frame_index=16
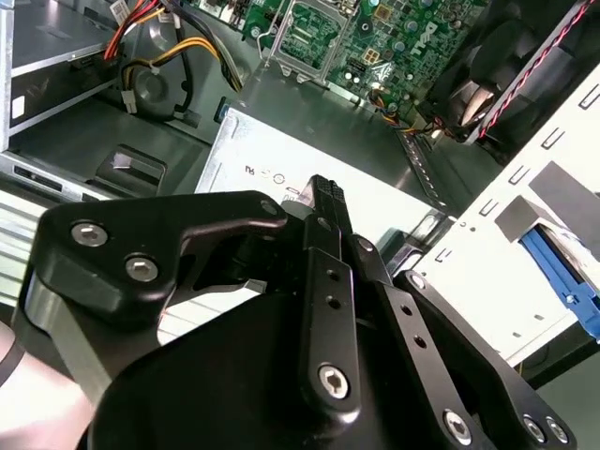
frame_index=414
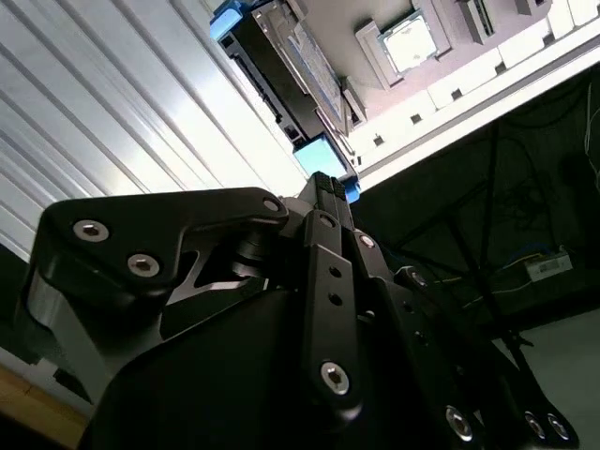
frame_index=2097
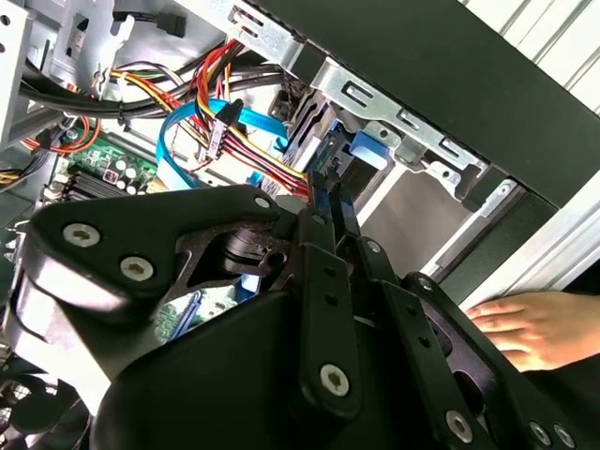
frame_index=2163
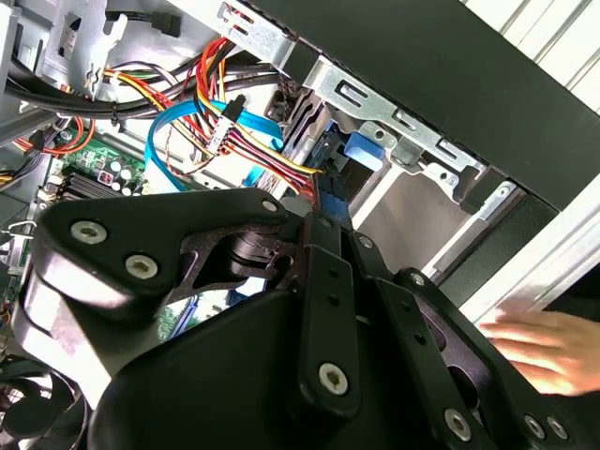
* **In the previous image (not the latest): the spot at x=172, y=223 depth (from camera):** 8.5 cm
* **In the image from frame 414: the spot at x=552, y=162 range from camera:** 121.2 cm
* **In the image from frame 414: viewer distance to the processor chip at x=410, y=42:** 29.5 cm
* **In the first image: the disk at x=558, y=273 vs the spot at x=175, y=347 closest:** the spot at x=175, y=347
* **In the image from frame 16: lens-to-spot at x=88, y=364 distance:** 6.4 cm
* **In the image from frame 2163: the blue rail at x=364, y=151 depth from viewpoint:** 15.5 cm
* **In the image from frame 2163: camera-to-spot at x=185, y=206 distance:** 9.3 cm
